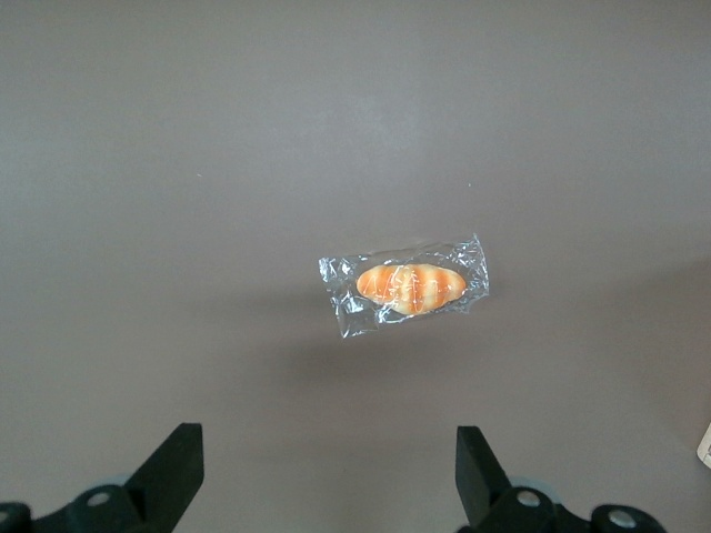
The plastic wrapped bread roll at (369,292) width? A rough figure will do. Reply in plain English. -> Measured across, the plastic wrapped bread roll at (369,292) comes to 4in.
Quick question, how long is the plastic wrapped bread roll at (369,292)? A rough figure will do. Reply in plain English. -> The object referred to as the plastic wrapped bread roll at (369,292) is roughly 8in long.
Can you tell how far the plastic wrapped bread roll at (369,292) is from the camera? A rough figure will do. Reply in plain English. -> Along the camera's viewing axis, the plastic wrapped bread roll at (369,292) is 22in out.
